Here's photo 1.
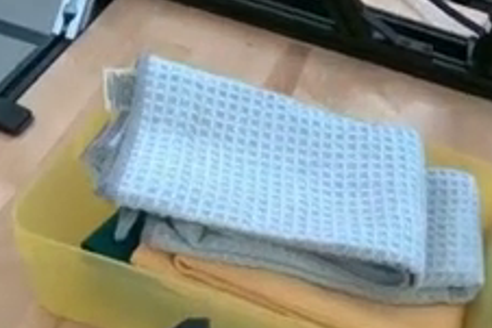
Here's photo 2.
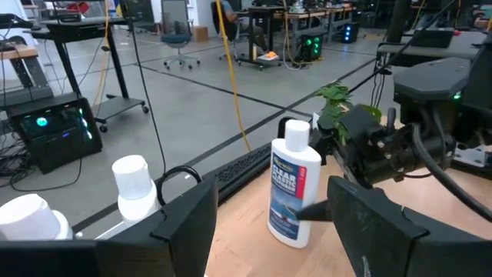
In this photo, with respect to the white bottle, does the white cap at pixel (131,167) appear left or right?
Left
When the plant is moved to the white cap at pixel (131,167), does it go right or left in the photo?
Left
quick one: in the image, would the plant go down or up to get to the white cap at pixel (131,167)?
Down
